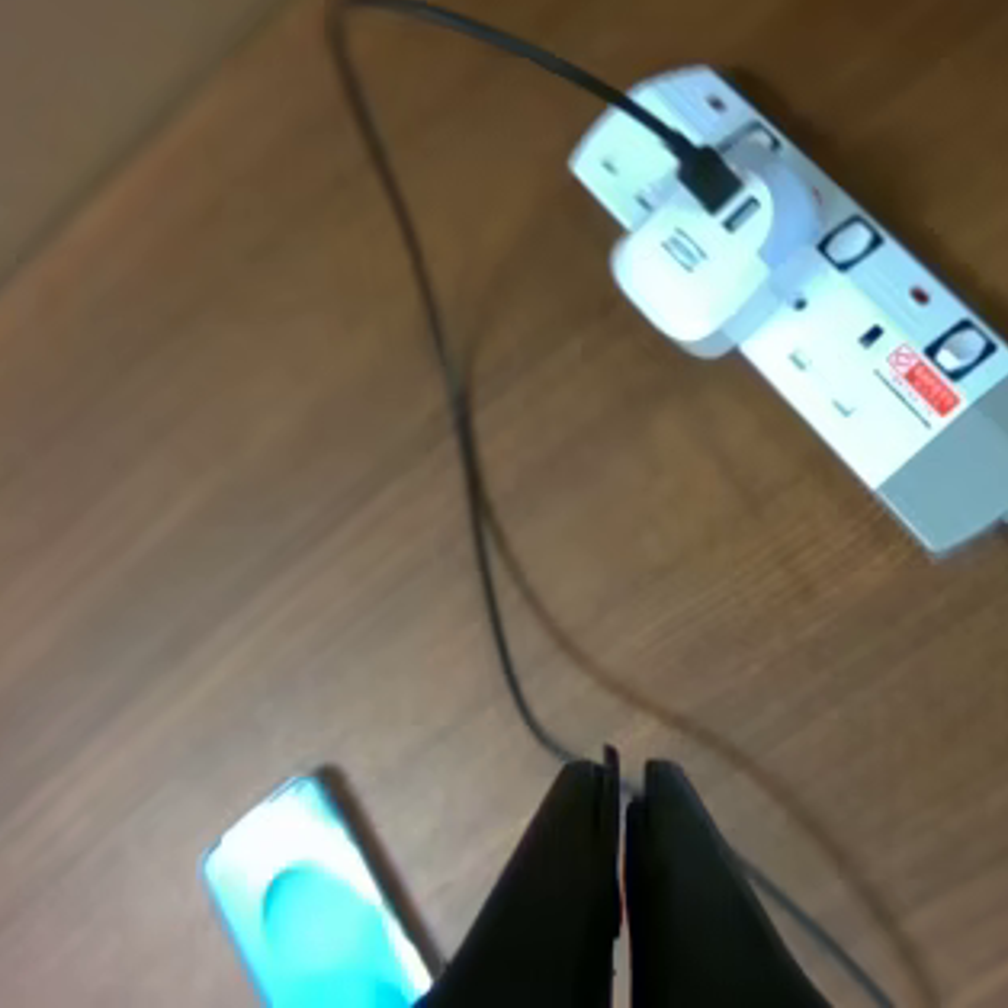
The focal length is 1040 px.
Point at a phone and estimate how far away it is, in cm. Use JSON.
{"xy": [329, 945], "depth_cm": 40.2}
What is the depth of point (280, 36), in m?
0.493
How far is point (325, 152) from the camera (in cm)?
47.3
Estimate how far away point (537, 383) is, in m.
0.416
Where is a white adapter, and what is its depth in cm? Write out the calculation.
Position in the image: (778, 274)
Edges: (758, 368), (885, 232)
Apparent size = sqrt((885 - 758)^2 + (368 - 232)^2) = 186 px
Actual size ≈ 6.4 cm
Distance from the camera = focal length * actual size / apparent size = 1040 * 6.4 / 186 = 35.8 cm
